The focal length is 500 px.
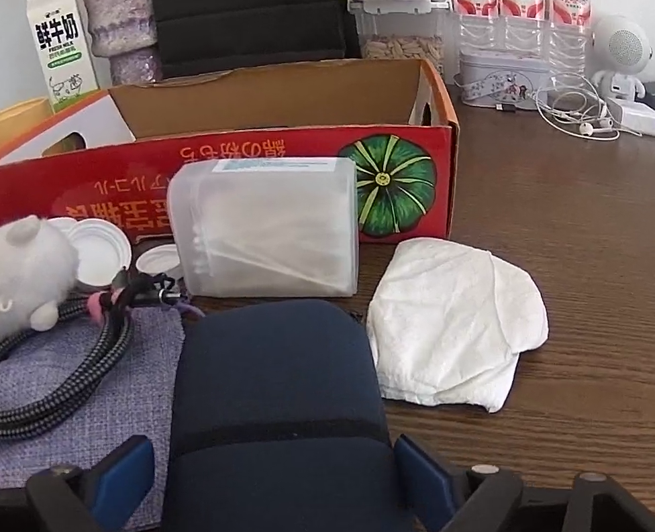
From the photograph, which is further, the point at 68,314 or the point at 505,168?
the point at 505,168

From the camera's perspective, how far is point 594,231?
294 mm

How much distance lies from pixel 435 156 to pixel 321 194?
0.073 metres

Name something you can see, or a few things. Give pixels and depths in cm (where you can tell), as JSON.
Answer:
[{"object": "braided cable", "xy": [52, 379]}, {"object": "open red cardboard box", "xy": [139, 167], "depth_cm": 27.3}, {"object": "translucent plastic box", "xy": [266, 231], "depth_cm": 22.5}, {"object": "purple pouch", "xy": [86, 399], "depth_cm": 17.5}, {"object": "navy zip case", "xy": [274, 379], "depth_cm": 14.4}, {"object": "white crumpled cloth", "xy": [455, 339], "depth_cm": 19.6}]

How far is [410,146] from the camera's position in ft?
0.817

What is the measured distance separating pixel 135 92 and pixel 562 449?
492 mm

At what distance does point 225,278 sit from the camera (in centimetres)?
23.6

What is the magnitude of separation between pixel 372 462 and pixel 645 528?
0.074 meters

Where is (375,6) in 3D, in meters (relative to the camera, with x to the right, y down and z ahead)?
(0.061, -0.301, 0.520)

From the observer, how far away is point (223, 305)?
24.4 centimetres

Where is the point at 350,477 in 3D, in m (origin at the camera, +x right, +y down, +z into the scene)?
(0.007, 0.053, 0.118)

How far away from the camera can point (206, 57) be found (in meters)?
0.622

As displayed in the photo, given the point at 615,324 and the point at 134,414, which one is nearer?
the point at 134,414

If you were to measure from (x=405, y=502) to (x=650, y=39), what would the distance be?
733mm

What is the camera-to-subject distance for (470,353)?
190 mm

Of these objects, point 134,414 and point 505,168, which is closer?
point 134,414

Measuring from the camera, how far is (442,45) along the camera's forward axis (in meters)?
0.549

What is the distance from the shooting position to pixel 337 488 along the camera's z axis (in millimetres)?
115
